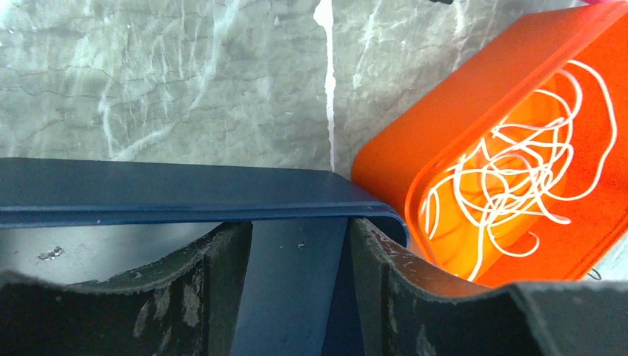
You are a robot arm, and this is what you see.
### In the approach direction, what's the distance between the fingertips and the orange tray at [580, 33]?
about 3.3in

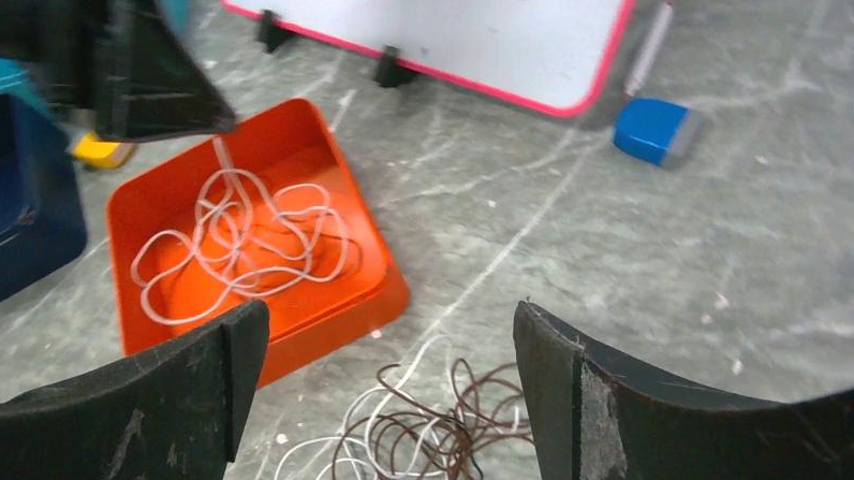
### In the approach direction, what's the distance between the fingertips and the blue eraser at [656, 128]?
about 7.9in

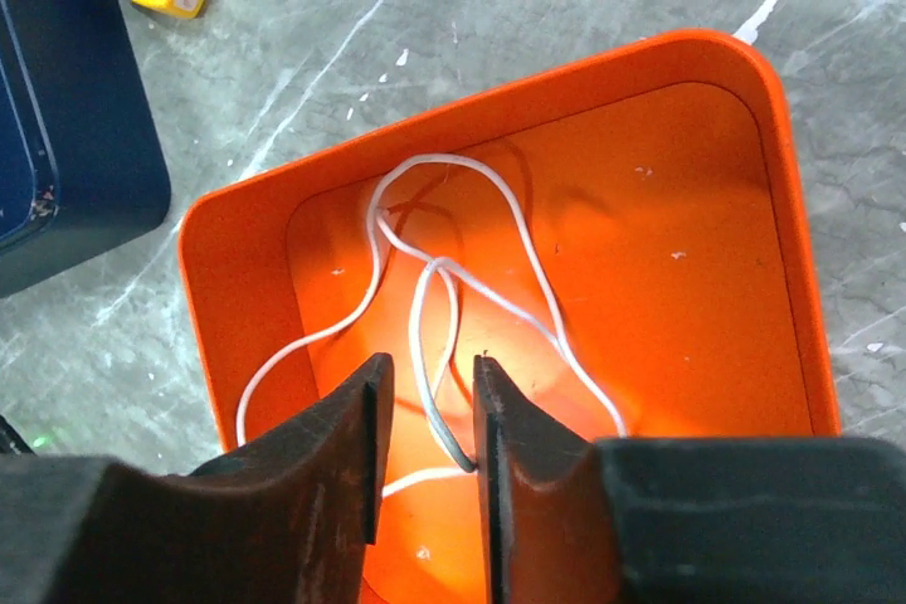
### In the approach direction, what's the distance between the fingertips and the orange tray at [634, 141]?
about 2.8in

